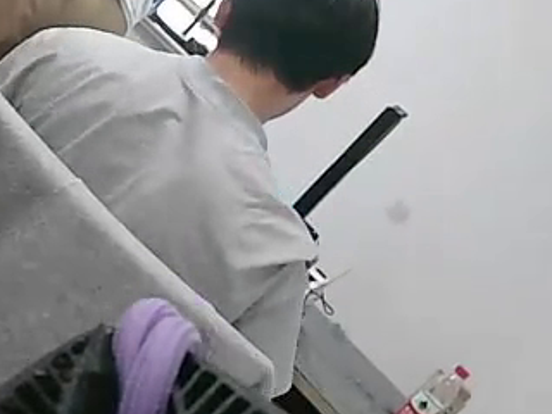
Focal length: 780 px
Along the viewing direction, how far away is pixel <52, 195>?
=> 64.8 cm
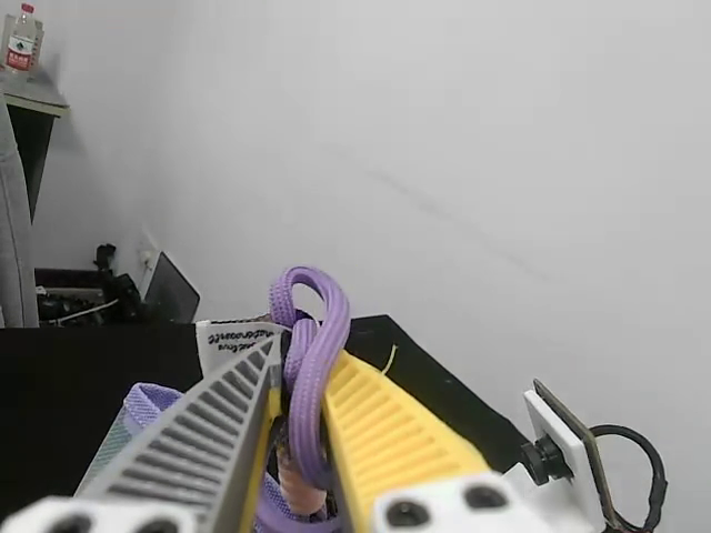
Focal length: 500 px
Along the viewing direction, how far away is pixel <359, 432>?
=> 9.7 cm
